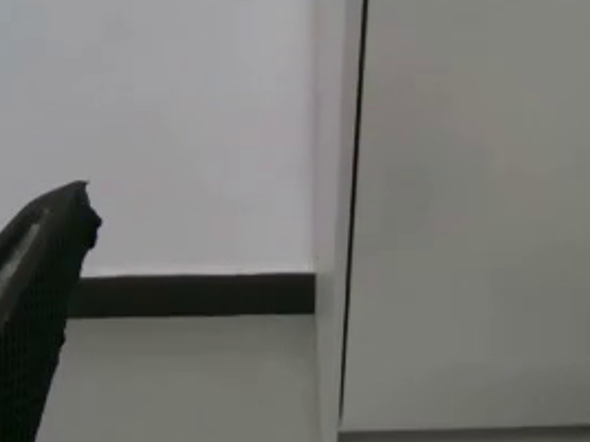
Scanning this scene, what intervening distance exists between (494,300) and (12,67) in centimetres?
41.9

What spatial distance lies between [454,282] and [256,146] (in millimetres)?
258

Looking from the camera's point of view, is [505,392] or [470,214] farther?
[505,392]

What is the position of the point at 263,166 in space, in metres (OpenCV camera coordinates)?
(-0.030, -0.050, 0.653)

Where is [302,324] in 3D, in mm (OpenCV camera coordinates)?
(7, 110, 759)

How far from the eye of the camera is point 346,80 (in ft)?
1.141

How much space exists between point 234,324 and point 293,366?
0.262ft

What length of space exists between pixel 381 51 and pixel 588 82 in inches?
4.23

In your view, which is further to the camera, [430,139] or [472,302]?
[472,302]

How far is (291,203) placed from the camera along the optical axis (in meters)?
0.679

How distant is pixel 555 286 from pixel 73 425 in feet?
1.517

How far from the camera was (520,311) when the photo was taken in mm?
467

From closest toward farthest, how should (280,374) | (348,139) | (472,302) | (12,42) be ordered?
(348,139), (472,302), (12,42), (280,374)

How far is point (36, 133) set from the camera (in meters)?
0.624

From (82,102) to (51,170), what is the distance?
78mm

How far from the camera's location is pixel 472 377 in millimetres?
514

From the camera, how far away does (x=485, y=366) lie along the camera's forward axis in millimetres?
506

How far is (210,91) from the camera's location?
60.4 cm

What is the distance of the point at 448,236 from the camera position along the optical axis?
1.370 ft

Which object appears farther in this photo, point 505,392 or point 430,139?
point 505,392

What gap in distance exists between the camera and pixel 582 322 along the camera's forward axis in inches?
18.81

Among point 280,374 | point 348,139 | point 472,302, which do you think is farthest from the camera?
point 280,374

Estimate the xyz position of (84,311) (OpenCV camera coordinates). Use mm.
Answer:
(-218, 93, 741)
